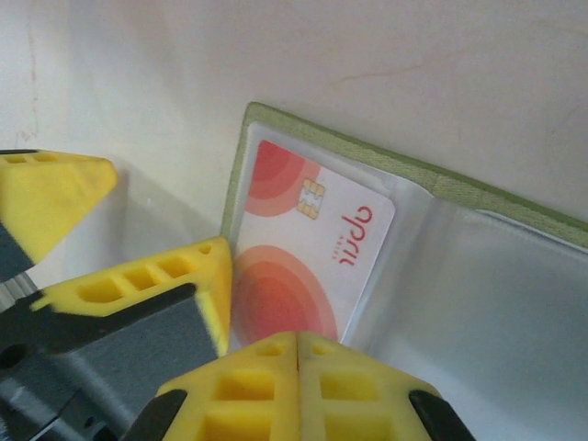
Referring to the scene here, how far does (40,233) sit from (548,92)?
0.21 meters

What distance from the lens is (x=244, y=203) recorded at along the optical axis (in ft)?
0.48

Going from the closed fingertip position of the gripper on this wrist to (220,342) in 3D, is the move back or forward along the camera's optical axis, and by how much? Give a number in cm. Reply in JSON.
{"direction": "forward", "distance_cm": 2.2}

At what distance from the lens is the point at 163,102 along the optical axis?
0.17 meters

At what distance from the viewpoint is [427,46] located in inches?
3.76

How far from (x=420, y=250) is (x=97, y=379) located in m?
0.09

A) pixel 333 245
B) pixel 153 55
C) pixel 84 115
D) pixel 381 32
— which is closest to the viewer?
pixel 381 32

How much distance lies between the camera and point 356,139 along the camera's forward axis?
11.3 centimetres

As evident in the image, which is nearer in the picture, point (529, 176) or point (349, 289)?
point (529, 176)

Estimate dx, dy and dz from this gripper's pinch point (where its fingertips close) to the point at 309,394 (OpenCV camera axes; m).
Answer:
(0.002, -0.003, -0.031)

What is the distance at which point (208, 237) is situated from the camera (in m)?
0.17

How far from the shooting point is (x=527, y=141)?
0.09 metres

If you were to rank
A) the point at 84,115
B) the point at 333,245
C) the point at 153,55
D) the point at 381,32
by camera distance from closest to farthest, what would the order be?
the point at 381,32 < the point at 333,245 < the point at 153,55 < the point at 84,115

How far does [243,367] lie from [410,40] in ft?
0.30

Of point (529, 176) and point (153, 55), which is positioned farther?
point (153, 55)

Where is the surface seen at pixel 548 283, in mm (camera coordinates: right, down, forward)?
(62, 15, 87)

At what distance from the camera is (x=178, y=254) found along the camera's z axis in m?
0.12

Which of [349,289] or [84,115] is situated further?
[84,115]

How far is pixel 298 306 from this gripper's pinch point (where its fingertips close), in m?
0.04

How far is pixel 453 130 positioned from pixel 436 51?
0.069ft

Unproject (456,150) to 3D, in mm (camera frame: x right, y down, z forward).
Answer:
(44, -19, 96)

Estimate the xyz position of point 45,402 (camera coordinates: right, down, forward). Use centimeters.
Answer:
(-5.6, 4.2, 8.1)

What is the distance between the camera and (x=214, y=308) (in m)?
0.11

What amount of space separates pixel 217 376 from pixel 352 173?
7.2 cm

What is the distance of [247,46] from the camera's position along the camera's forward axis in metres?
0.13

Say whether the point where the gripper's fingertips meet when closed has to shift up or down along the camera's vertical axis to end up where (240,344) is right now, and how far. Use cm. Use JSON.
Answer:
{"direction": "down", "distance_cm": 2.2}

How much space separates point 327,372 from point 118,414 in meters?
0.06
